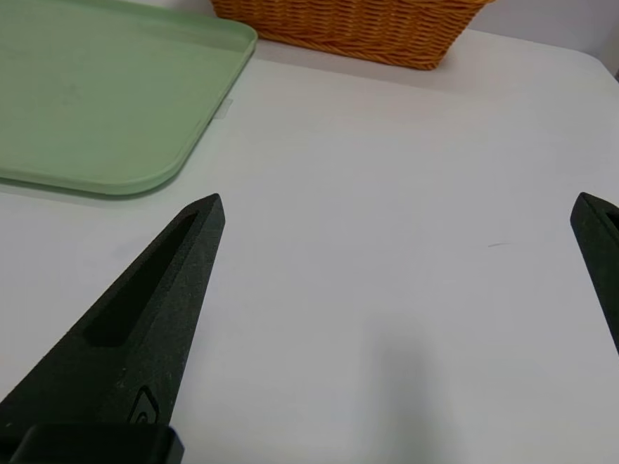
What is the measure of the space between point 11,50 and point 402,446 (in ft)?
1.31

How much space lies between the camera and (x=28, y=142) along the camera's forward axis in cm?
29.2

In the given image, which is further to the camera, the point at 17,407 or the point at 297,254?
the point at 297,254

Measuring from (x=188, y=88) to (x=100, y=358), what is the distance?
32.1 centimetres

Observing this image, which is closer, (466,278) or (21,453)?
(21,453)

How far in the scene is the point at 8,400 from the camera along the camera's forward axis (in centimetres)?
6.7

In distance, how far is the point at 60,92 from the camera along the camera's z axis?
1.105 ft

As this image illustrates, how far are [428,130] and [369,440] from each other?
0.26 meters

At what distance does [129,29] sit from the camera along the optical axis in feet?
1.40

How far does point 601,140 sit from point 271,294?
335 mm

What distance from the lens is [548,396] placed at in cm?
19.7

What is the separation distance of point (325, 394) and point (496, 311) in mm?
102

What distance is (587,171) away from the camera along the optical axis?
1.111 ft

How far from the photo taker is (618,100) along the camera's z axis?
1.469 feet

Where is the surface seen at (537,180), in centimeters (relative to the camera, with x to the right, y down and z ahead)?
(16.9, -3.8, 32.3)

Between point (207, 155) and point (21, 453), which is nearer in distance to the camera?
point (21, 453)

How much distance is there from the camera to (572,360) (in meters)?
0.21

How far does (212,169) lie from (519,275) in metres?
0.20

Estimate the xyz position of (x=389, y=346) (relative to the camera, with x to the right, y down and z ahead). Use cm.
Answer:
(3.7, 5.3, 21.0)

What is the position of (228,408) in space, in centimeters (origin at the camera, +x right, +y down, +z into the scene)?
(-3.1, 7.0, 18.4)

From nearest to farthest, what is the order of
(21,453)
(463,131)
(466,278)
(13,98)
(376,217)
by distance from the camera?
1. (21,453)
2. (466,278)
3. (376,217)
4. (13,98)
5. (463,131)

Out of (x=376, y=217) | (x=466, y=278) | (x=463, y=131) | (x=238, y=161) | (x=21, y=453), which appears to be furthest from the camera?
(x=463, y=131)

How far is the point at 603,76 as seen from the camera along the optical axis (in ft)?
1.62
